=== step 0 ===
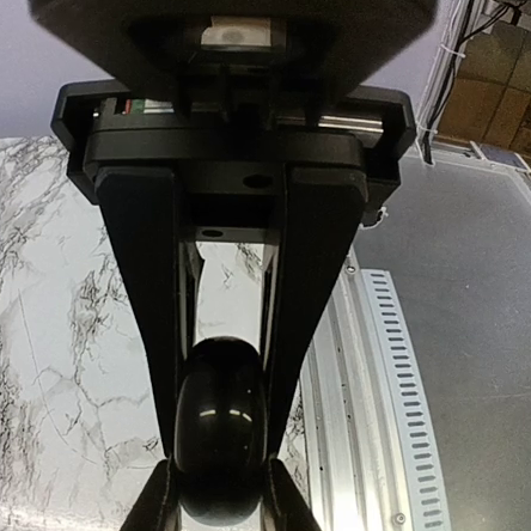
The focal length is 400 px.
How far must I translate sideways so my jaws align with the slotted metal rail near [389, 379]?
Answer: right by 6.5 inches
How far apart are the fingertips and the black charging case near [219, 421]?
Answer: 0.8 inches
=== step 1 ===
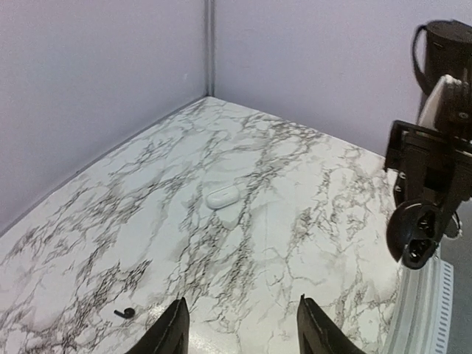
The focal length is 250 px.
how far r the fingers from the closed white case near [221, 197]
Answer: 14.6 inches
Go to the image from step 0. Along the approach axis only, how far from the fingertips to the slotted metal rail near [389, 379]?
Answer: 8.6 inches
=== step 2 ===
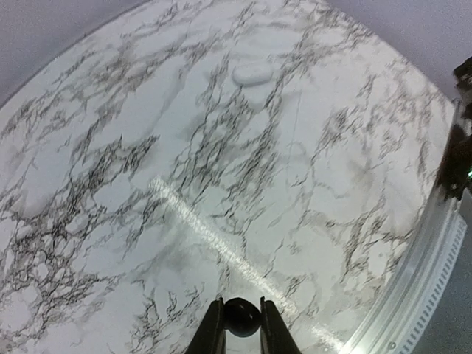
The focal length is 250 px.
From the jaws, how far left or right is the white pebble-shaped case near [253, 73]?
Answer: right by 0.8 inches
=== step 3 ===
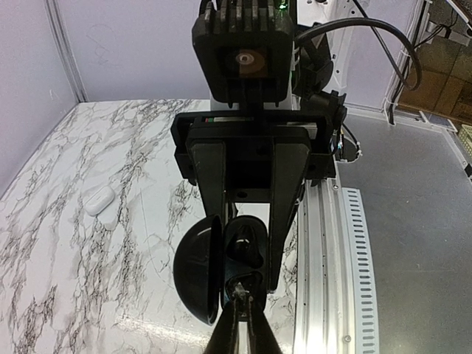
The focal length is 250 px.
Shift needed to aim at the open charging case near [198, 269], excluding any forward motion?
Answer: left by 0.7 inches, then up by 0.7 inches
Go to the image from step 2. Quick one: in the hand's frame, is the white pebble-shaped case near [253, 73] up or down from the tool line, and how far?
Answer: up by 3.5 inches
